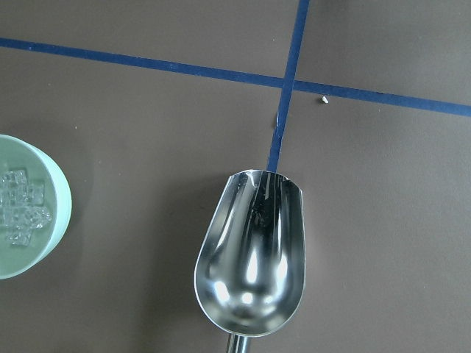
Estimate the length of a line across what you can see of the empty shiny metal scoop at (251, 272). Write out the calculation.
Actual size ~ 14.7 cm
Endpoints: (231, 333), (283, 176)
Size in the image = sqrt((283 - 231)**2 + (333 - 176)**2) = 165 px
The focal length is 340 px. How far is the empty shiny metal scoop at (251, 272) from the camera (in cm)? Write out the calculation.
Distance from the camera = focal length * actual size / size in the image = 340 * 14.7 / 165 = 30.3 cm
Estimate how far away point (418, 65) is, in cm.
32.5
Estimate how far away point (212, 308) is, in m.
0.299
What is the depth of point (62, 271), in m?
0.363
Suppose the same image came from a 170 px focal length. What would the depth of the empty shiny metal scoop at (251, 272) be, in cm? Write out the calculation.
Distance from the camera = focal length * actual size / size in the image = 170 * 14.7 / 165 = 15.1 cm
